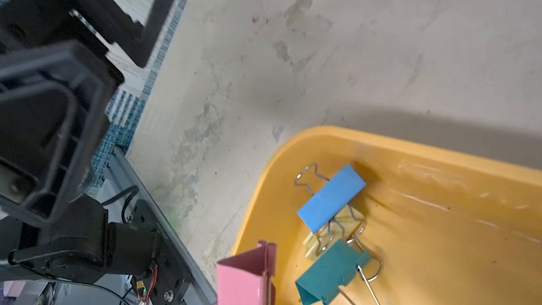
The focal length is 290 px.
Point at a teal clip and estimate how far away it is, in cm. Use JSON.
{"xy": [334, 270], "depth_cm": 19.9}
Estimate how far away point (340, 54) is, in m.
0.28
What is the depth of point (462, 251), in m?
0.18
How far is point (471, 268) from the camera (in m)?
0.17
